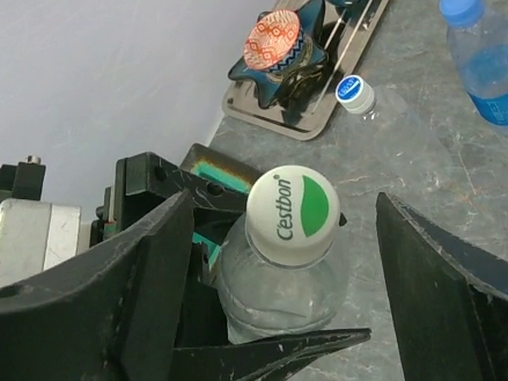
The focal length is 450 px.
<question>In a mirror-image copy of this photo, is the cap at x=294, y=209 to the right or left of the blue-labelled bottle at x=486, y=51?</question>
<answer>Right.</answer>
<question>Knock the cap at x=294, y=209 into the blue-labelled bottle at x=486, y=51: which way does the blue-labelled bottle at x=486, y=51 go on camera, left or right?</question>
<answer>Right.</answer>
